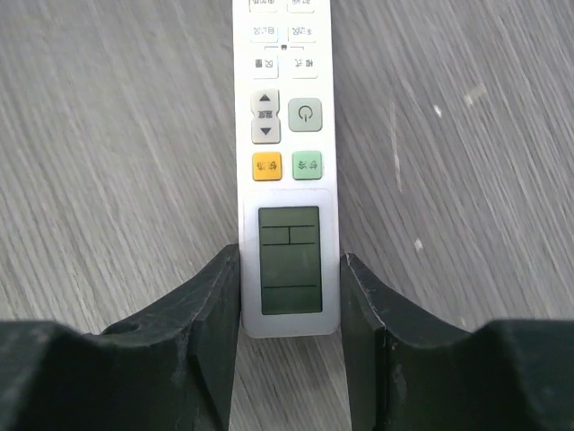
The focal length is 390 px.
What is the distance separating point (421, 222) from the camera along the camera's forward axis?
0.512 feet

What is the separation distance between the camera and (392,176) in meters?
0.157

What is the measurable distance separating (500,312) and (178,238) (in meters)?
0.134

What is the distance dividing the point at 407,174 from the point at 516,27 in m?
0.080

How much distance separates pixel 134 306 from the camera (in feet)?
0.498

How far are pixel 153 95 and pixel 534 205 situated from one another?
16.2 cm

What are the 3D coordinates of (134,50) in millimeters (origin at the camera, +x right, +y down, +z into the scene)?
(-60, -65, 156)

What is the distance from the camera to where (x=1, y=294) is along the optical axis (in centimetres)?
15.1

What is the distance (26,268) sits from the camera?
0.151m

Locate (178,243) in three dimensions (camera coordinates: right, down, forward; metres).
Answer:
(-0.043, 0.011, 0.153)

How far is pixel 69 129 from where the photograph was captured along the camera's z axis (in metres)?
0.154

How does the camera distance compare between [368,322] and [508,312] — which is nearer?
[368,322]

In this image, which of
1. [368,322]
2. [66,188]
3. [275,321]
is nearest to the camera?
[368,322]

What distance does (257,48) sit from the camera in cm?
13.8

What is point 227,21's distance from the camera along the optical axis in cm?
15.7

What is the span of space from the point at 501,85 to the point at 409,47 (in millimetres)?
42

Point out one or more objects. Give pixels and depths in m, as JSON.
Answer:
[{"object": "remote control", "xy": [285, 135], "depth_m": 0.137}]

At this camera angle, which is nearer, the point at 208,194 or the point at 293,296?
the point at 293,296
